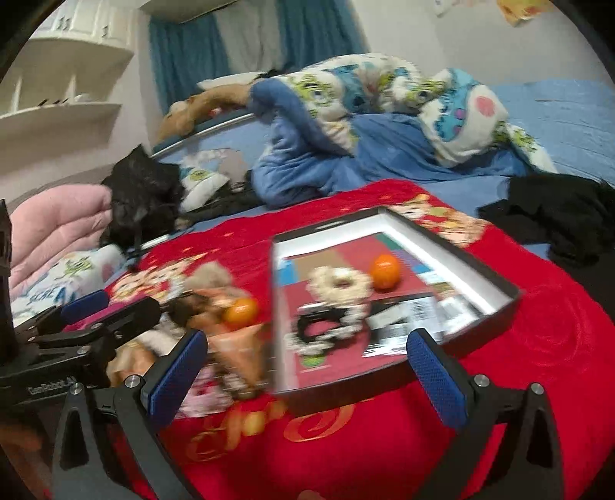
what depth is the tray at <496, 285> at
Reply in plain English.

The scene depth at the tray at <496, 285> is 16.5 cm.

